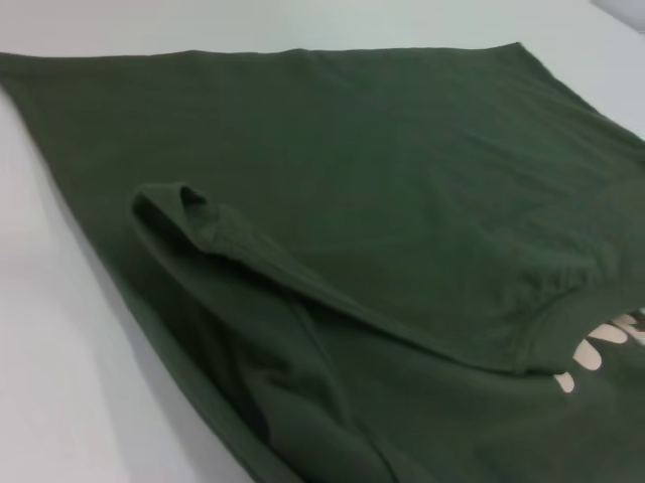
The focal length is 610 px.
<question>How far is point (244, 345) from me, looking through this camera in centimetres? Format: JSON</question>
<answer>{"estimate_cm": 27.4}</answer>
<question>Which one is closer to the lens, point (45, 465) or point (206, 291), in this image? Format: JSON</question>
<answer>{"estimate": "point (45, 465)"}</answer>
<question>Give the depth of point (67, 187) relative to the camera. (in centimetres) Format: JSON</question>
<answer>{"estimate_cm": 32.2}</answer>
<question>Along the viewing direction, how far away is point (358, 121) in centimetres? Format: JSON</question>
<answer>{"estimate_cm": 45.5}</answer>
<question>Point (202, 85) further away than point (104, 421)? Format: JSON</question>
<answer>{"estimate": true}</answer>
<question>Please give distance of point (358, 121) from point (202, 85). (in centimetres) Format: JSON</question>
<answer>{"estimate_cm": 11.5}</answer>
